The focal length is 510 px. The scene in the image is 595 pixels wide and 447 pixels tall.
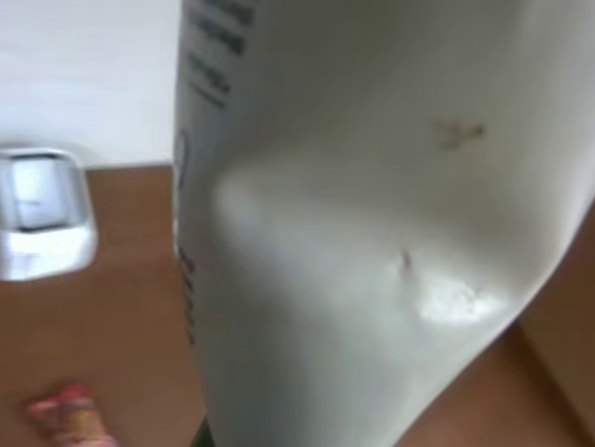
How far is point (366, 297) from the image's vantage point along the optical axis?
7.1 centimetres

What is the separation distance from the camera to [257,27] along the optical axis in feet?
0.215

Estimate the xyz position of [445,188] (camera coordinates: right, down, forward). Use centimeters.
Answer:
(2.1, -0.5, 7.2)

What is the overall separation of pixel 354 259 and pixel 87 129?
60.6 cm

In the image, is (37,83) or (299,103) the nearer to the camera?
(299,103)

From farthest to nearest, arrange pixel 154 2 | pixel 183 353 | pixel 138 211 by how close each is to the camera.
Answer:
pixel 138 211 > pixel 183 353 > pixel 154 2

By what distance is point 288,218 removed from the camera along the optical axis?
0.069 meters

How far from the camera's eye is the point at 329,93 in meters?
0.066

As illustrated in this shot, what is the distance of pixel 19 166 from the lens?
518 millimetres

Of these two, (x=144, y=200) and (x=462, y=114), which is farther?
(x=144, y=200)

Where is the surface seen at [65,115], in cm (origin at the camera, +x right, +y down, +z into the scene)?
(-26.5, -12.3, 56.5)

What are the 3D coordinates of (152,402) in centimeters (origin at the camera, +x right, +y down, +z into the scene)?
(-16.0, 19.7, 55.1)

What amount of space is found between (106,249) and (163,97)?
20.1cm

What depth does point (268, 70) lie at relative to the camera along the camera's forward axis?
0.067 metres

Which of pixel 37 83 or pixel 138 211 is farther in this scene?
pixel 138 211

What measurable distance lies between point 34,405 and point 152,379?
122mm

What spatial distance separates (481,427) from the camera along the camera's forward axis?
2.639ft

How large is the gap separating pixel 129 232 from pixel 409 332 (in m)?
0.624

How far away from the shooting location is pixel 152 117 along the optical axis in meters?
0.641

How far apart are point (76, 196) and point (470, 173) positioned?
55.0 cm

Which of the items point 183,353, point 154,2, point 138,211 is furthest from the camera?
point 138,211

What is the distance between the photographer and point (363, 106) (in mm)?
66
